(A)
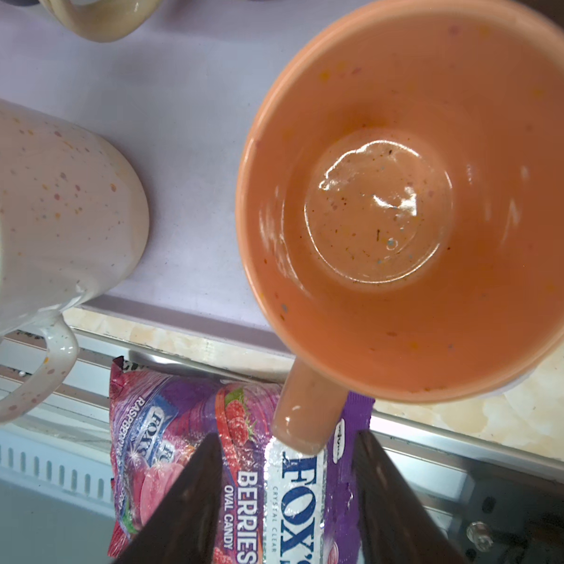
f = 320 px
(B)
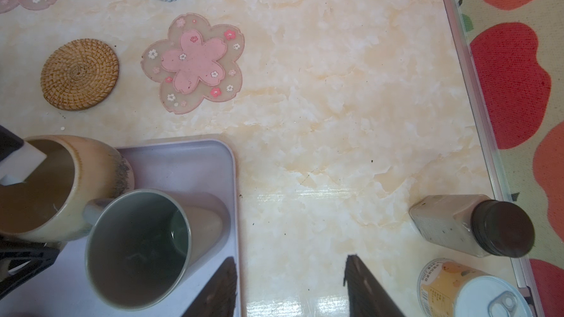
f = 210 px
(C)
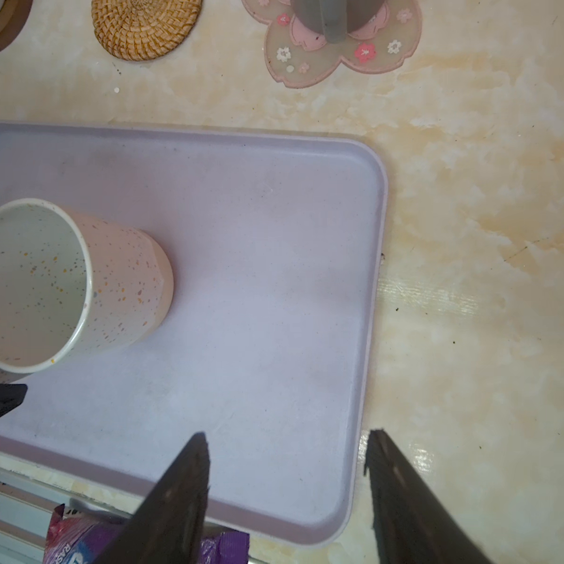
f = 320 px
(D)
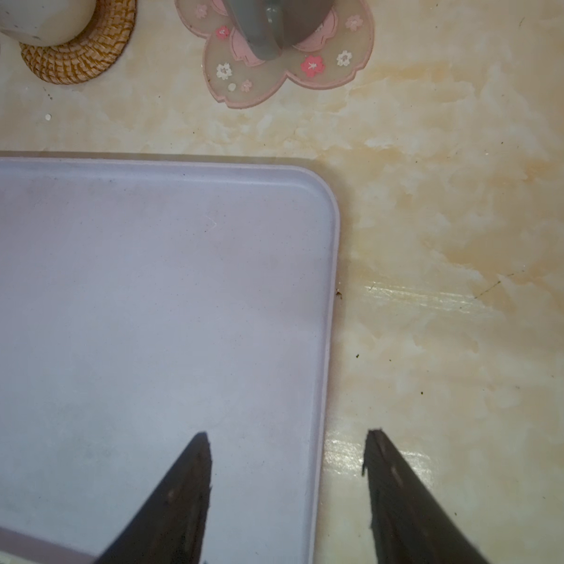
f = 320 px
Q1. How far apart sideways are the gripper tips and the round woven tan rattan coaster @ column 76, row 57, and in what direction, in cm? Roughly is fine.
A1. Left 16 cm.

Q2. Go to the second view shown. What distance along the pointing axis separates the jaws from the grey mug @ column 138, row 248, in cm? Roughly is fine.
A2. Roughly 8 cm.

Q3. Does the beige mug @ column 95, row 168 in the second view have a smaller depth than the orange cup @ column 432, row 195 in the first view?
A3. Nope.

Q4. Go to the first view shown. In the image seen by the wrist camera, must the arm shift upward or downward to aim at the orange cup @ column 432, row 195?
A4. Up.

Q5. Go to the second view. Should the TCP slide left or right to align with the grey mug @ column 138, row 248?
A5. Left.

